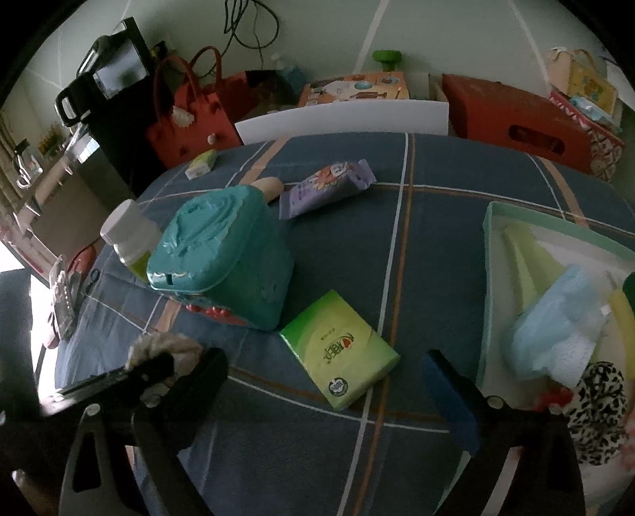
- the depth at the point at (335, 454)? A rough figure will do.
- Estimated at 12 cm.
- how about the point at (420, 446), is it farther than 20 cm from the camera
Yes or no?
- No.
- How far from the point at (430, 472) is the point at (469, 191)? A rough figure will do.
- Around 25 cm.
